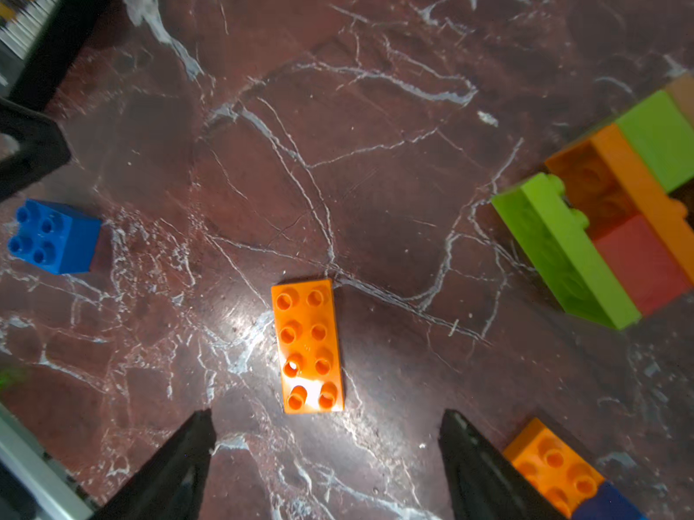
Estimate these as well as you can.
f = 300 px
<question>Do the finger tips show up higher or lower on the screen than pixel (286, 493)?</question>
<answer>Higher.</answer>
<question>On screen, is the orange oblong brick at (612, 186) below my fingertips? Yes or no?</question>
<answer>No.</answer>
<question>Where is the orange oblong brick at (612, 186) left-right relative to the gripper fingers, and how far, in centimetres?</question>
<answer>11.2 centimetres right.</answer>
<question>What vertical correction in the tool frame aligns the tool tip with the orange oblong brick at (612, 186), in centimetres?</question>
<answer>5.9 centimetres up.</answer>
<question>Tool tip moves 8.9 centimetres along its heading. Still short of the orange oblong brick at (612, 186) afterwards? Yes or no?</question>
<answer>No.</answer>
